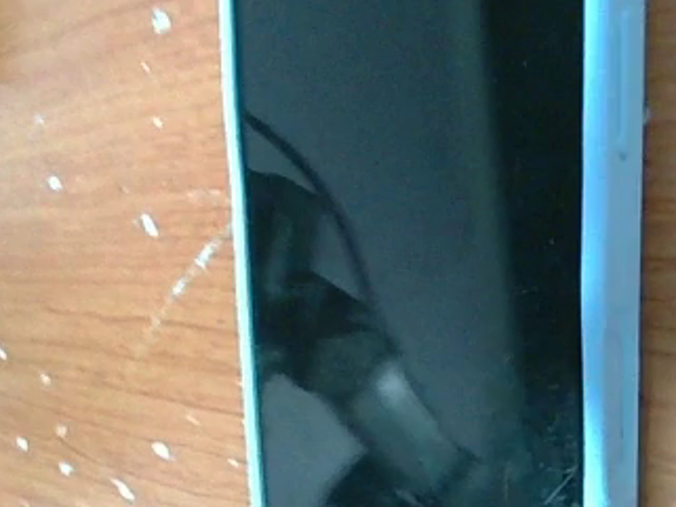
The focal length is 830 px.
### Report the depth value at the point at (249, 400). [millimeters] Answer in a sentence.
From where the picture was taken, the point at (249, 400) is about 155 mm away.

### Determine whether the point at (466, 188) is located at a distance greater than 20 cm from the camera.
no

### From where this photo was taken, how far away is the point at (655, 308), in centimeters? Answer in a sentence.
The point at (655, 308) lies at roughly 10.7 cm from the camera.

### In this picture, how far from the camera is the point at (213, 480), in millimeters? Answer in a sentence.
From the viewpoint of this photo, the point at (213, 480) is 190 mm away.

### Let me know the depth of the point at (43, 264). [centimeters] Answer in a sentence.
From the viewpoint of this photo, the point at (43, 264) is 24.3 cm away.

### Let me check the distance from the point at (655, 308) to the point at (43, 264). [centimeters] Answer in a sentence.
In the real scene, the point at (655, 308) and the point at (43, 264) are separated by 18.6 cm, point to point.

